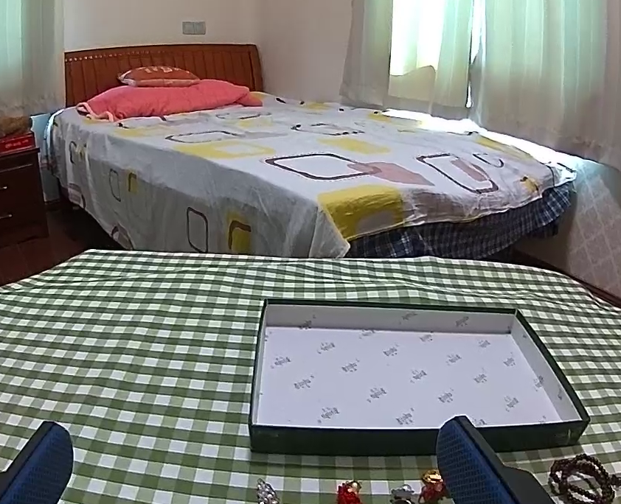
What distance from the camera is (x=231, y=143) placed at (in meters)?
1.269

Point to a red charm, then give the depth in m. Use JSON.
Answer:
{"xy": [349, 499], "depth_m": 0.305}

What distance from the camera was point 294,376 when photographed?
0.454 meters

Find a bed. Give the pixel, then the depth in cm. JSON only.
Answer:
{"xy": [285, 175], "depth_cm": 94.5}

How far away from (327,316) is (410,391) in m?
0.142

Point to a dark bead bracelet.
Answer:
(583, 478)

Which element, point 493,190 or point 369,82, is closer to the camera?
point 493,190

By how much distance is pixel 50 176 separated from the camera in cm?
220.1

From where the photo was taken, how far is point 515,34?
1648mm

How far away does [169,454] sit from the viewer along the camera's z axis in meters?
0.344

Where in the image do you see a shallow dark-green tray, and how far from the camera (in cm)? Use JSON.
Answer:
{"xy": [412, 441], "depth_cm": 35.4}

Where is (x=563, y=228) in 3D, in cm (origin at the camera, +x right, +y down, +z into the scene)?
(113.0, -13.1, 178.8)

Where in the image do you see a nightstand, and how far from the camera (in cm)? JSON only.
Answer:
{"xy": [1, 193], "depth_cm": 180.7}

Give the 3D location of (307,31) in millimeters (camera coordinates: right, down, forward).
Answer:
(18, -1400, 2626)

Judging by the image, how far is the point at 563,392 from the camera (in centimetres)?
41.5

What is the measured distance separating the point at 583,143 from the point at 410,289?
1.484 m

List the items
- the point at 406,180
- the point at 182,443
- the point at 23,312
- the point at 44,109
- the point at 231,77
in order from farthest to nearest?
the point at 231,77 > the point at 44,109 > the point at 406,180 > the point at 23,312 > the point at 182,443

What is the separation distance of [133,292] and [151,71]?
6.543 ft

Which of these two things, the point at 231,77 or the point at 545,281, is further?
the point at 231,77

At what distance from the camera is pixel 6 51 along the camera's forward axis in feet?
5.996

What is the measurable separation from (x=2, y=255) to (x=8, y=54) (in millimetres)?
1092

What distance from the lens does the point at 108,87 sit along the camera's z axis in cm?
232.4
